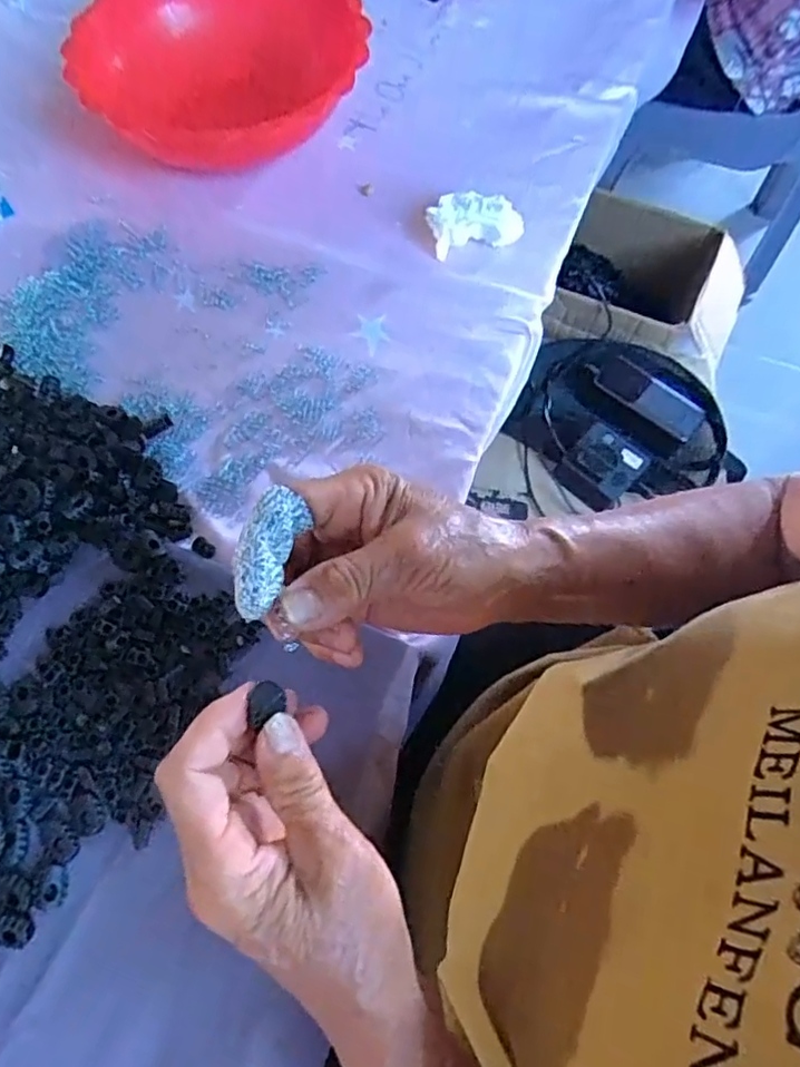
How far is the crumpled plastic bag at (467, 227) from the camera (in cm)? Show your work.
Edges: (431, 234), (520, 214)
Physical size ≈ 7.3 cm
Size in pixels = √((520 - 431)² + (234 - 214)²) = 91 px
Focal length ≈ 660 px
Distance from the camera = focal length · physical size / size in pixels = 660 · 7.3 / 91 = 52.9 cm
